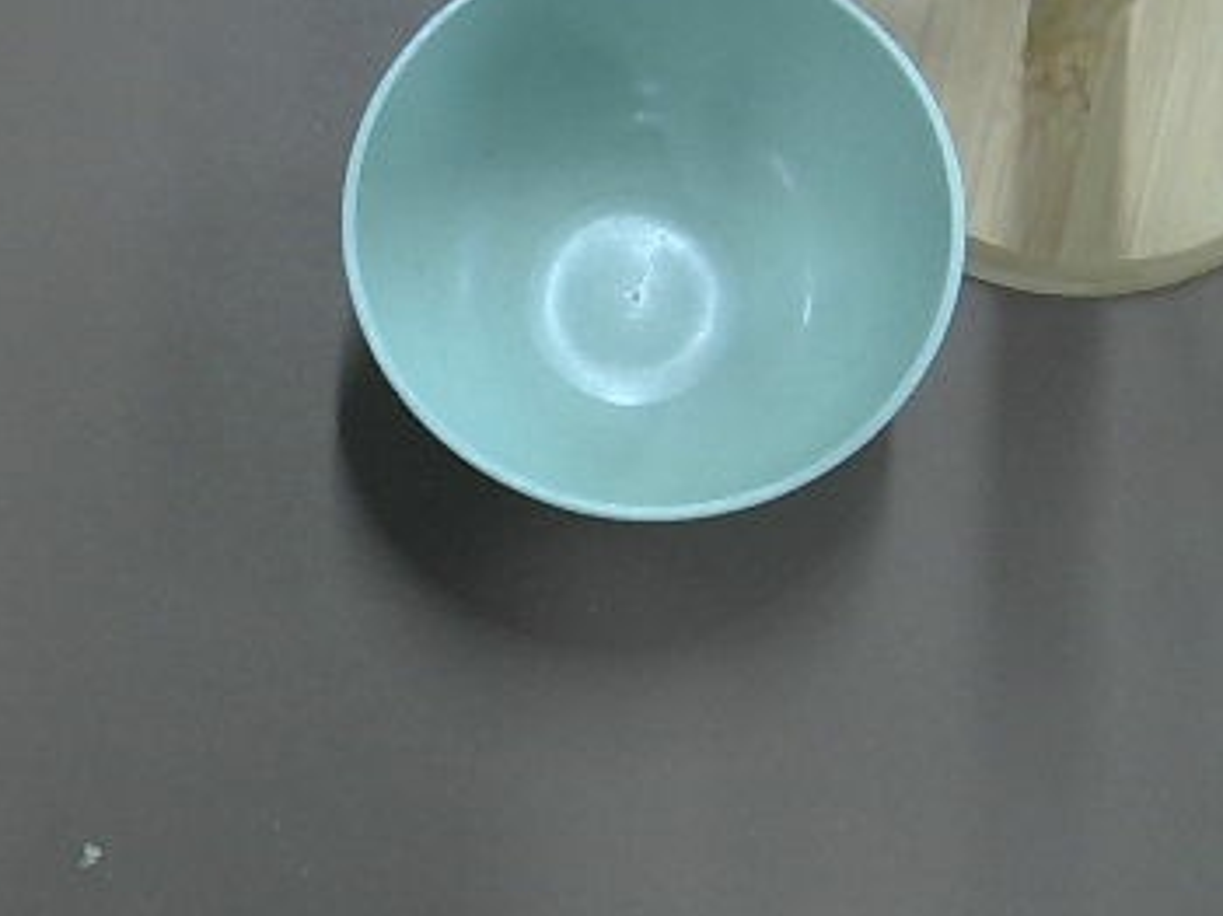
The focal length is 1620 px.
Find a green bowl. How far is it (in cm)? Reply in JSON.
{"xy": [662, 222], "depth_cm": 40.0}
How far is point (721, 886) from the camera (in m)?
0.381
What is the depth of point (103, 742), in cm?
39.4
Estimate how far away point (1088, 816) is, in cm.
37.9
